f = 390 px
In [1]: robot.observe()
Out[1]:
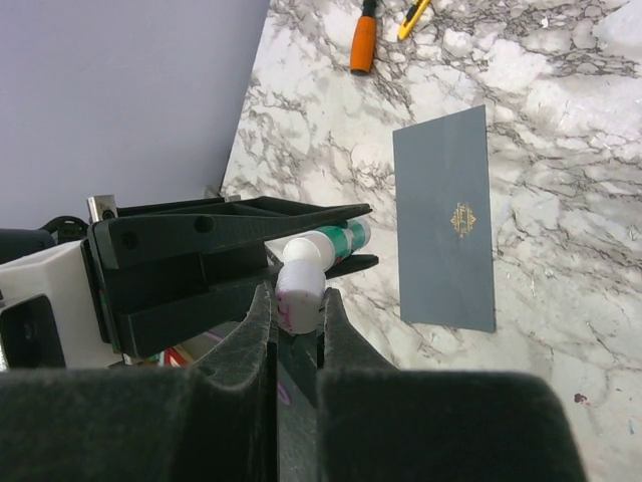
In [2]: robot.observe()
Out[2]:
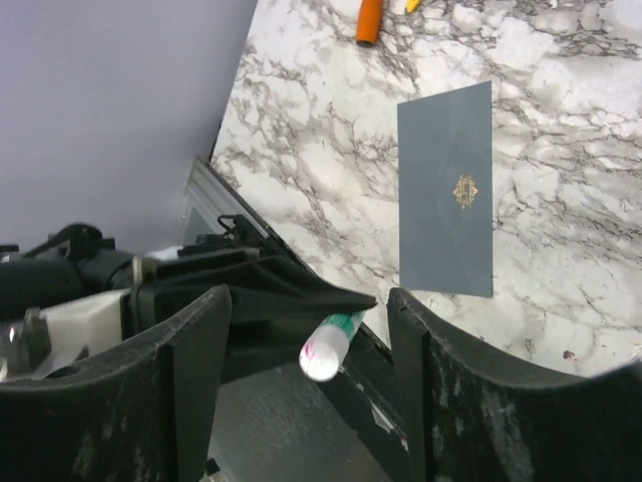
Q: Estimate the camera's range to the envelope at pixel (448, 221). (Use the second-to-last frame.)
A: ~16.2 inches
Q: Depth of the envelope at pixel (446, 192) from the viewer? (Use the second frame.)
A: ~17.1 inches
